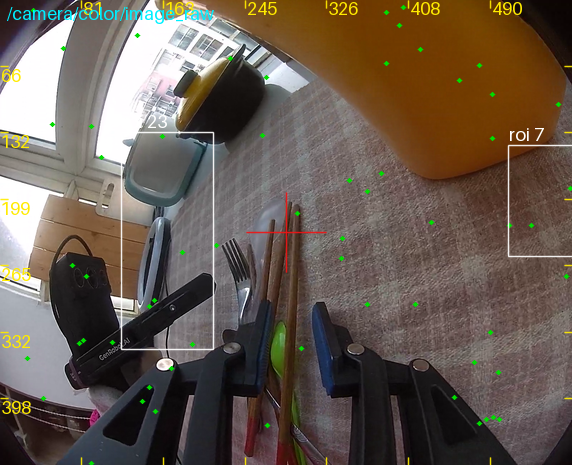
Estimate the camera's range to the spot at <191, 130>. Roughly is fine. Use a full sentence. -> The camera's distance to the spot at <191, 130> comes out to 260 millimeters.
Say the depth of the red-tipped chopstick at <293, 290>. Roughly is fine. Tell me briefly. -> The red-tipped chopstick at <293, 290> sits 147 millimeters from the camera.
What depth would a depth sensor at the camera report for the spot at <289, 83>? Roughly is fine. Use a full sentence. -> Measured from the camera, the spot at <289, 83> is 228 millimeters away.
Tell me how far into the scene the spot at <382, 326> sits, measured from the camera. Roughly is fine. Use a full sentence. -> The spot at <382, 326> appears at a camera distance of 102 millimeters.
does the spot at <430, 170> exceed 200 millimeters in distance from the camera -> No
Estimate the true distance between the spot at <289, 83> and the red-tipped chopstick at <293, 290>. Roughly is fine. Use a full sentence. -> The spot at <289, 83> and the red-tipped chopstick at <293, 290> are 255 millimeters apart.
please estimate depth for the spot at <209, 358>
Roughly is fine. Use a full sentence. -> The camera is separated from the spot at <209, 358> by 71 millimeters.
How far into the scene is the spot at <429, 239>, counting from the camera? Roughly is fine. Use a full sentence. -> The spot at <429, 239> has a depth from the camera of 93 millimeters.
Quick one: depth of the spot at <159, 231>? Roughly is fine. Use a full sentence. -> Relative to the camera, the spot at <159, 231> sits at a depth of 430 millimeters.
